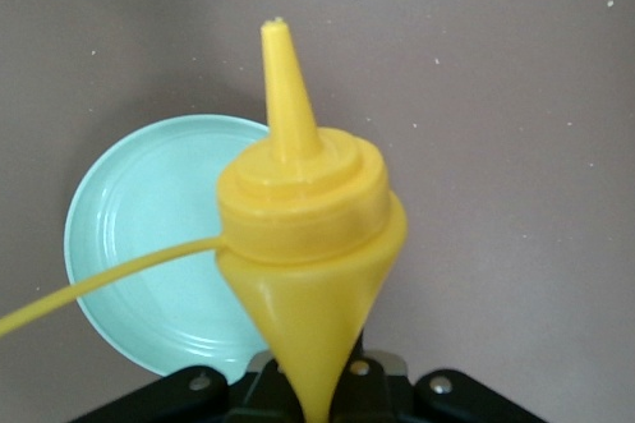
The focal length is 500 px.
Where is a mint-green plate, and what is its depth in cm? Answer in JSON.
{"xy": [170, 316], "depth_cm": 36.2}
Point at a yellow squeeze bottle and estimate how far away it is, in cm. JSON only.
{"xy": [312, 216], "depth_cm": 10.2}
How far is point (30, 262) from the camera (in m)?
0.353
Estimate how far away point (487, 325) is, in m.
0.391
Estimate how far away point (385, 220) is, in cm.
11.0
